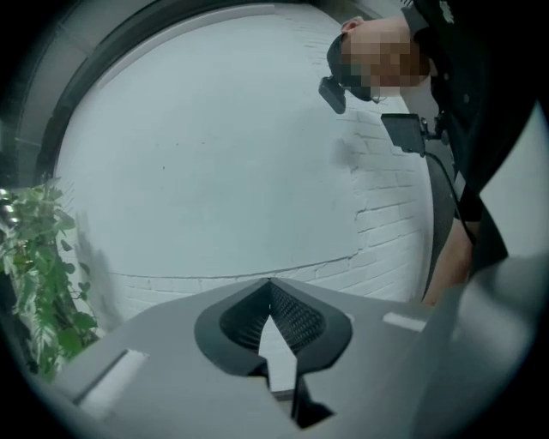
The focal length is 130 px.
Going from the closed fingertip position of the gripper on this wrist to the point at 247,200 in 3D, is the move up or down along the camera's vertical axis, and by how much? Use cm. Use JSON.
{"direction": "up", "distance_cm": 10.1}

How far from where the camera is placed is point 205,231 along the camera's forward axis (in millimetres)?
338

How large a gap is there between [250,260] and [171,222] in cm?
27.0

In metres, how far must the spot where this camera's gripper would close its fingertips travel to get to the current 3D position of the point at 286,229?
0.241

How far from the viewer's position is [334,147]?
35.1 centimetres

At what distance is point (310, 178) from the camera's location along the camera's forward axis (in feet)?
1.145

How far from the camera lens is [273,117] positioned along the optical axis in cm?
34.0

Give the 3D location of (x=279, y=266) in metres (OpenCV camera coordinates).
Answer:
(0.013, 0.135, 0.347)

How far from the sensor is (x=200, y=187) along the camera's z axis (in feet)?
1.100

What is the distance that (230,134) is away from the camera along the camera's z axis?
33.5 centimetres

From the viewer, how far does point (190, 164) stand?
1.090 ft

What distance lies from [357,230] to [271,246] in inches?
10.48

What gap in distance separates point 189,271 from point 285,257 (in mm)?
295

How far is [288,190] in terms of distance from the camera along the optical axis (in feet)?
1.138

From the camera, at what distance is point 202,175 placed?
0.335m

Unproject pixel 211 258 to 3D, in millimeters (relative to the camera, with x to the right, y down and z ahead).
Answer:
(-180, 117, 340)

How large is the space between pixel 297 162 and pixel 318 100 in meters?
0.266

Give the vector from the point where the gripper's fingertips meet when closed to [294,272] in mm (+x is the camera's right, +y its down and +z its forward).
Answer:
(49, 101, 237)

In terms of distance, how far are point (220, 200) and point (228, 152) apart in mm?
141

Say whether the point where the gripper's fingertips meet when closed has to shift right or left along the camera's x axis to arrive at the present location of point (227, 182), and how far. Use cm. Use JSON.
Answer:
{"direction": "left", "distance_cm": 13.6}

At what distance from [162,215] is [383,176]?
0.742 metres

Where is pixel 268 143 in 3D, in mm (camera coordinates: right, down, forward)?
(-18, -214, 342)
